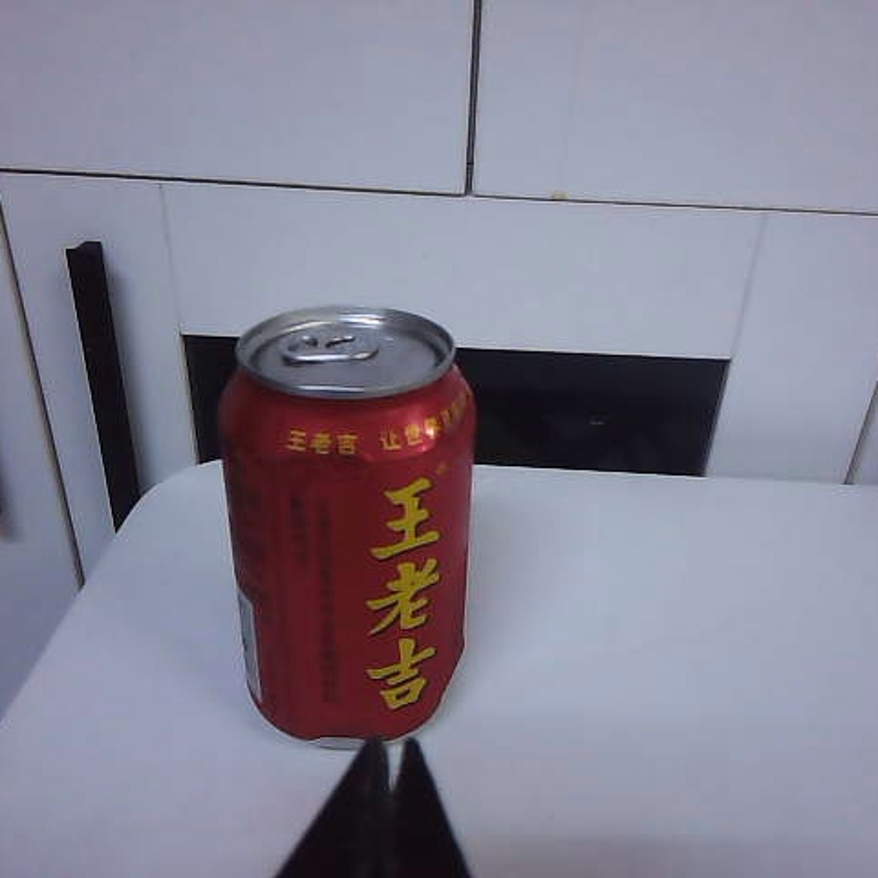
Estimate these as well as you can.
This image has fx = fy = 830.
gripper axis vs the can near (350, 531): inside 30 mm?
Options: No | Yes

No

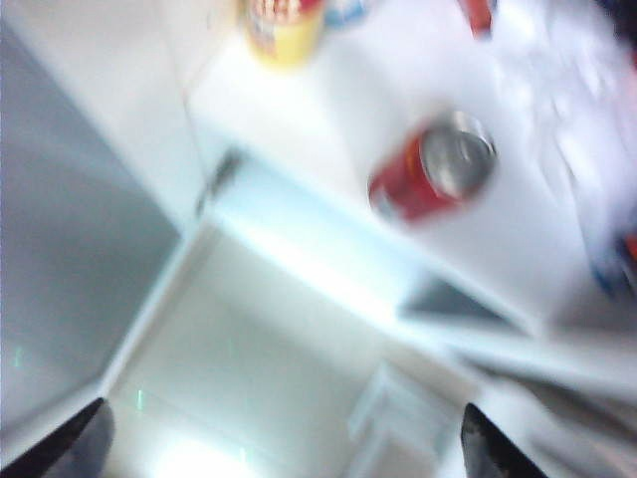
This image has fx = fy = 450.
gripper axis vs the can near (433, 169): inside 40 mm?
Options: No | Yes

No

